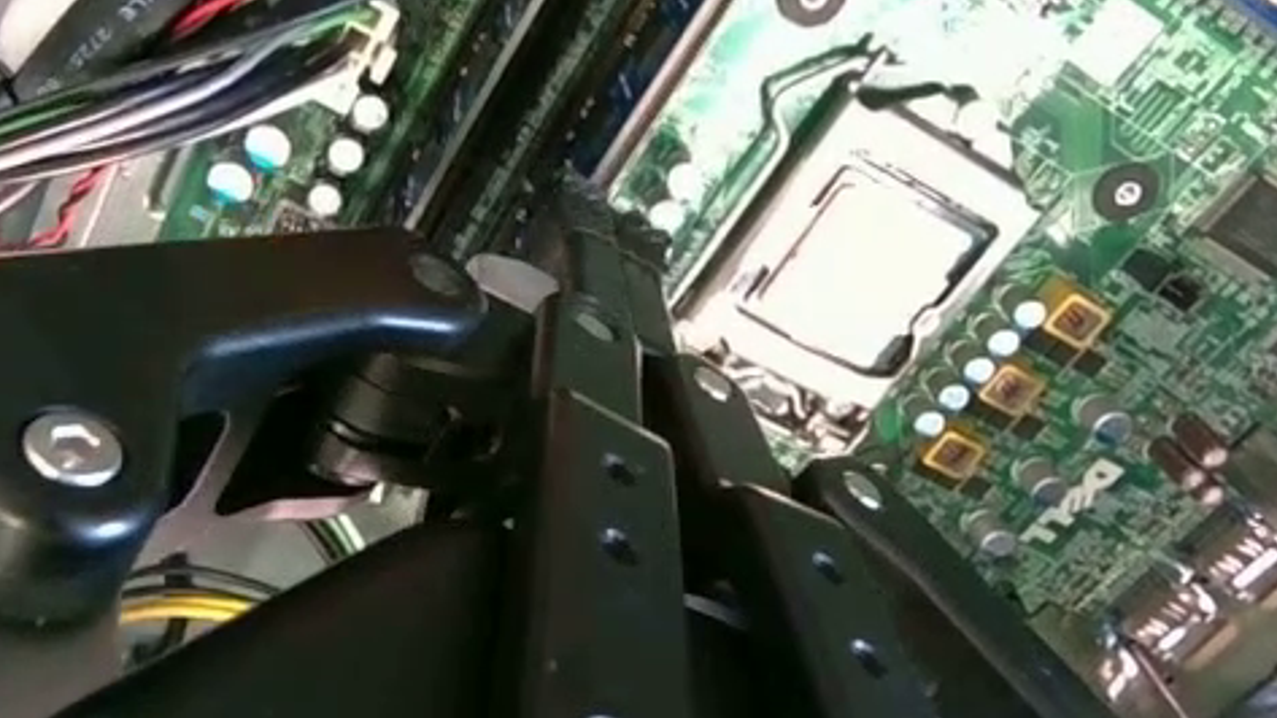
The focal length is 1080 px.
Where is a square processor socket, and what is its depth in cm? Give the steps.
Pixel: (884, 225)
Edge pixels: (762, 367), (954, 140)
Span in pixels = √((954 - 762)² + (367 - 140)²) = 297 px
Actual span ≈ 5.4 cm
Distance = focal length · actual span / span in pixels = 1080 · 5.4 / 297 = 19.6 cm
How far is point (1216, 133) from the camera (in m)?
0.193
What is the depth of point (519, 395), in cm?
10.8
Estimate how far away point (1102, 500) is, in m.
0.238
